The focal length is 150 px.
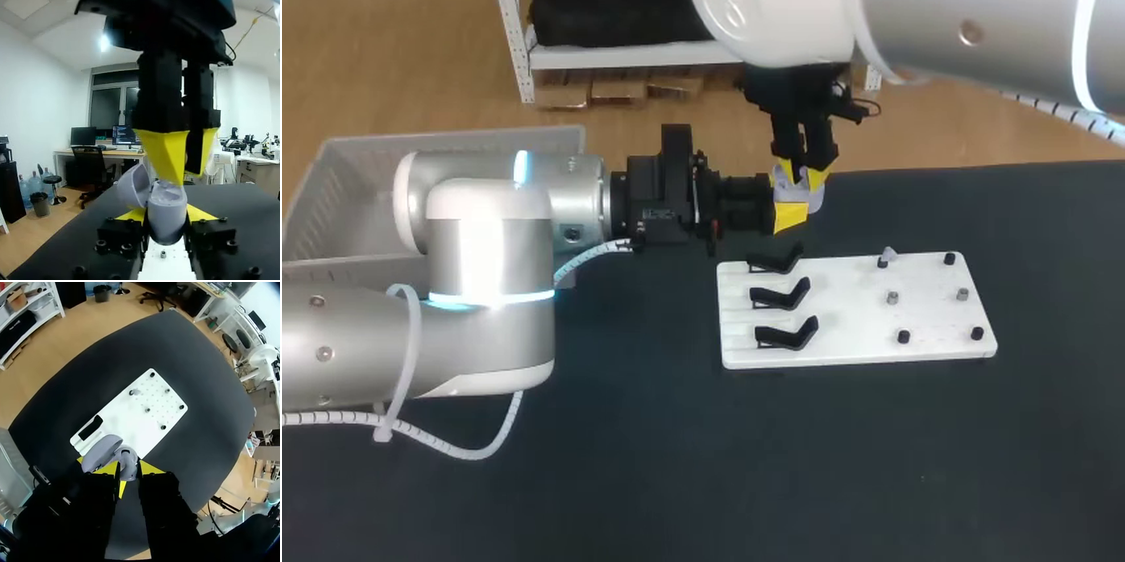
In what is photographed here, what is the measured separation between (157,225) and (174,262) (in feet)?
0.65

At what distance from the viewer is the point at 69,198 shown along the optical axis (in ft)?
6.99

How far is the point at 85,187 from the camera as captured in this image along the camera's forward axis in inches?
107.20

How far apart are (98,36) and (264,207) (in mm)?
2664

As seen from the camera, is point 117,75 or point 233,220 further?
point 117,75

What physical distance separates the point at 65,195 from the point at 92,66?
8.555 ft

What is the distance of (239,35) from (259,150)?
1928mm

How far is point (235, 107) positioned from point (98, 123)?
285.0 cm

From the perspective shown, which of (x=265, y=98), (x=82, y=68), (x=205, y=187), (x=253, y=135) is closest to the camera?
(x=205, y=187)

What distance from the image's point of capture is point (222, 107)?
251.8 cm

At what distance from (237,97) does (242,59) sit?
2.672 ft

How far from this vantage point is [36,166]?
2013 mm

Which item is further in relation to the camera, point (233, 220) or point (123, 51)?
point (123, 51)

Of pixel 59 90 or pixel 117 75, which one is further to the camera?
pixel 117 75

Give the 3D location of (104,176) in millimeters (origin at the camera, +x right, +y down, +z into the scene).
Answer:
(-462, 461, 1874)

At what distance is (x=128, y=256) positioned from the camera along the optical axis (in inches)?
2.37

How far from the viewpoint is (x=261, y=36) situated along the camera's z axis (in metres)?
1.32

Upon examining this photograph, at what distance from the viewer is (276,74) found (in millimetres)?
2090

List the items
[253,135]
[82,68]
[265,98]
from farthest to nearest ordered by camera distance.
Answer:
[82,68] > [265,98] > [253,135]

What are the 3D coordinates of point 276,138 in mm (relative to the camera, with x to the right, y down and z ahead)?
(2153, -58, 1720)

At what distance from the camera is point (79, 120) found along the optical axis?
10.403 feet

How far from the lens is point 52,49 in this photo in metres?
2.00

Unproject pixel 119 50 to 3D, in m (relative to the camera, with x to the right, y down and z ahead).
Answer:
(-0.427, -1.612, 2.405)
